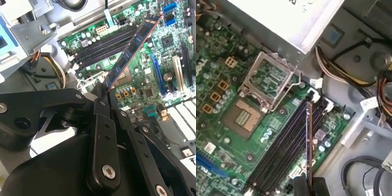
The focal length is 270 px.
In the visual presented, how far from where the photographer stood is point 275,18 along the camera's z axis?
8.27 inches

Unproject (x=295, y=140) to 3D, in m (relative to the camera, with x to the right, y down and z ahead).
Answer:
(0.003, 0.056, 0.350)

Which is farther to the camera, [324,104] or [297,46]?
[324,104]

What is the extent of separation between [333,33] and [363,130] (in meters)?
0.138

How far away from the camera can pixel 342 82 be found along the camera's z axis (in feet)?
1.190

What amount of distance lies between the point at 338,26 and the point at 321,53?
0.171 ft

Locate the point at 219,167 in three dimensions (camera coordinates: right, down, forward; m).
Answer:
(-0.101, 0.093, 0.355)

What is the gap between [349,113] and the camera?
1.166 ft

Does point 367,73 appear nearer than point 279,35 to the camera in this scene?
No

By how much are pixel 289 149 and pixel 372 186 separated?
0.427 ft

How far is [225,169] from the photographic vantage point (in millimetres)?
357

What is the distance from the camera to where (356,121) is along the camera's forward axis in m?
0.362

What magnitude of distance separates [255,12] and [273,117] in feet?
0.565

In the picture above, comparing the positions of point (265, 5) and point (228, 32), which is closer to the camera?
point (265, 5)

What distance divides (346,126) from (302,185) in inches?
8.84

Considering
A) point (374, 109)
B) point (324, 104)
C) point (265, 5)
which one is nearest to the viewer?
point (265, 5)

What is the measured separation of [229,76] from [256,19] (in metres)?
0.157

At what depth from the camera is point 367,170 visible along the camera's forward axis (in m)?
0.373

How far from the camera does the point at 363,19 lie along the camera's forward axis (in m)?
0.357

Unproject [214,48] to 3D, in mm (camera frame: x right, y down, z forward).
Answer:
(-103, -64, 352)

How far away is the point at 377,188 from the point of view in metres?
0.341

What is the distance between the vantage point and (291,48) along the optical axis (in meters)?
0.227

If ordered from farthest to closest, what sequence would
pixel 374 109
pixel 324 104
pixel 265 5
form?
pixel 374 109, pixel 324 104, pixel 265 5
